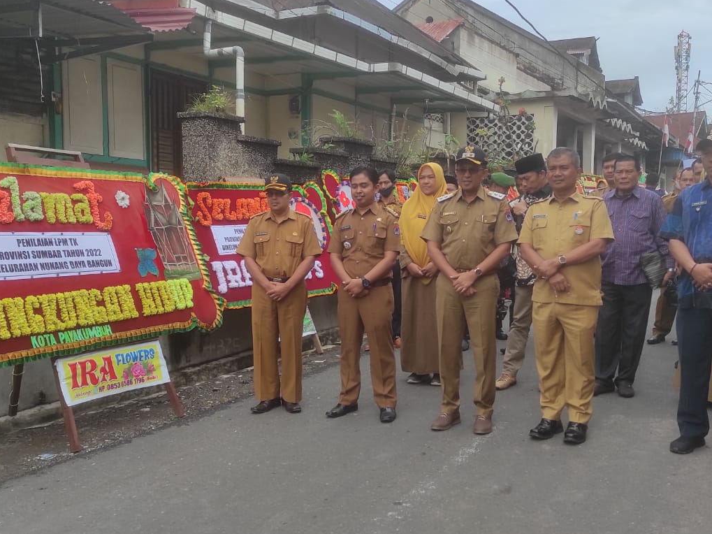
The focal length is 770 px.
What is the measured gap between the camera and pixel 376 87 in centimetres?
1645

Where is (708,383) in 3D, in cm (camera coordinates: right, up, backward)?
(211, -70, -469)

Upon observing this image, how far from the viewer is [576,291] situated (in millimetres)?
4990

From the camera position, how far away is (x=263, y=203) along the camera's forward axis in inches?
325

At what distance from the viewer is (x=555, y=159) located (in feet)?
16.4

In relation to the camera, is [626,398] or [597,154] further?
[597,154]

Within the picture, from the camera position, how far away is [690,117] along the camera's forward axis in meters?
49.9

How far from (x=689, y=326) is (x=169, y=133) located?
950cm

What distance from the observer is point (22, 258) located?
527cm

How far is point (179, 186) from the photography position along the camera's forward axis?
6854 millimetres

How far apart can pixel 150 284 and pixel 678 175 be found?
747 centimetres

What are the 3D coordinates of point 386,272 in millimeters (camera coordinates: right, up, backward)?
(222, -45, -5768)

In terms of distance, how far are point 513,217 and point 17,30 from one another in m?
6.23

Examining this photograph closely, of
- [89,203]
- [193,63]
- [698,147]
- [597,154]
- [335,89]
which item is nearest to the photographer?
[698,147]

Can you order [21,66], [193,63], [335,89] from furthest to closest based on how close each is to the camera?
[335,89] > [193,63] > [21,66]

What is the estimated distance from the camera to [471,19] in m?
26.9

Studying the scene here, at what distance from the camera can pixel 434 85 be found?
1663 centimetres

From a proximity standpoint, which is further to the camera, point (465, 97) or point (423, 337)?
point (465, 97)

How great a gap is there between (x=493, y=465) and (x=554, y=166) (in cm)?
192

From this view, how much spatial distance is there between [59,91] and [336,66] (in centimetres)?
513

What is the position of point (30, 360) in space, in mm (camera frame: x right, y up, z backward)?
(-2184, -625, -5116)

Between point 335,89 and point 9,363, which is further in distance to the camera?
point 335,89

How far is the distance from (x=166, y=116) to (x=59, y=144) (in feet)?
7.19
